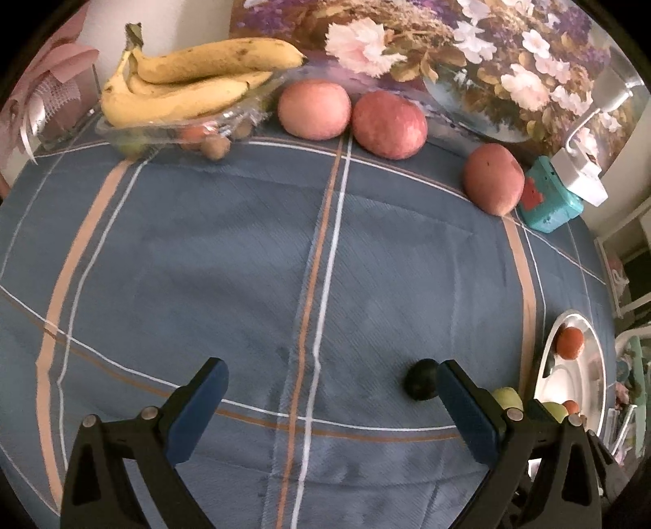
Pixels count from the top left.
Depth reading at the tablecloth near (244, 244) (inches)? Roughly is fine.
6 inches.

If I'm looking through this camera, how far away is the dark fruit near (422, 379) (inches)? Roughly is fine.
5 inches.

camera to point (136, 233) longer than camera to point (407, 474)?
Yep.

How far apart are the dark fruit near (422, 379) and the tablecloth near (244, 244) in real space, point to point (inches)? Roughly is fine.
6 inches.

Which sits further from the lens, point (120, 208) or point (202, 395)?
Point (120, 208).

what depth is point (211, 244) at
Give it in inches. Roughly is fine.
6 inches.

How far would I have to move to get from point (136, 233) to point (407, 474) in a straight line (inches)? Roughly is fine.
11 inches.

